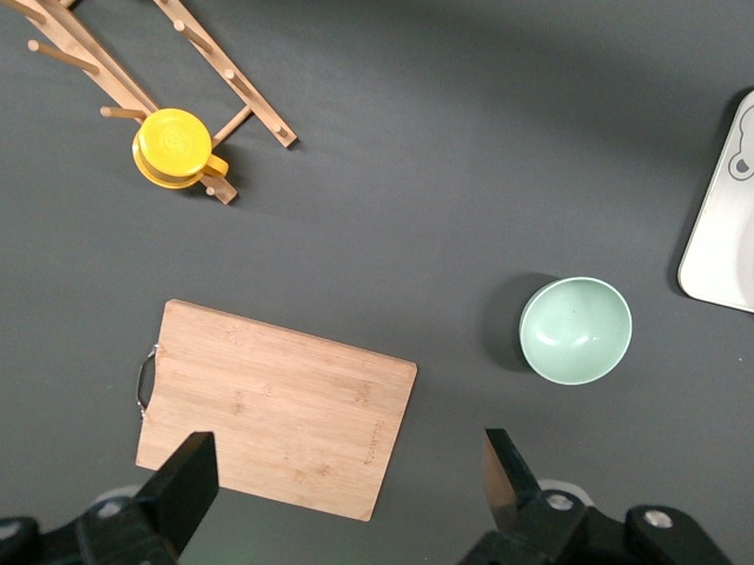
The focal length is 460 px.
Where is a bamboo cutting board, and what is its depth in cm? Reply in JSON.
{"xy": [302, 409], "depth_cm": 60.2}
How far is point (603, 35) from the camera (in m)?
0.536
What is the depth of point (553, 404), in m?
0.622
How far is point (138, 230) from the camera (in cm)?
57.0
